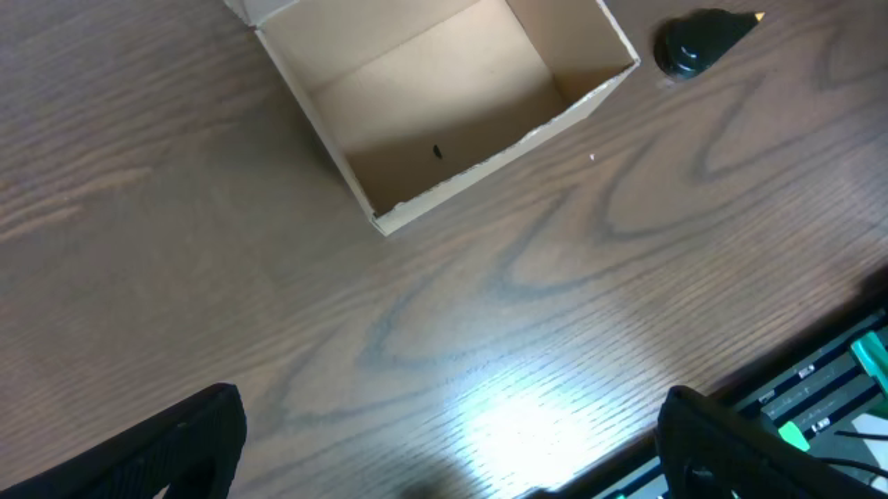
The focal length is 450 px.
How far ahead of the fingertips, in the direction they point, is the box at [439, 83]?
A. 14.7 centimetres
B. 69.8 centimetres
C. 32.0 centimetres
C
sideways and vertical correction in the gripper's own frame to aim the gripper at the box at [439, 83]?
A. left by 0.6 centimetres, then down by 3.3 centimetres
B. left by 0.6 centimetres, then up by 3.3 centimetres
B
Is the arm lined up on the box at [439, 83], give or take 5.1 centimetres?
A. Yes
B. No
A
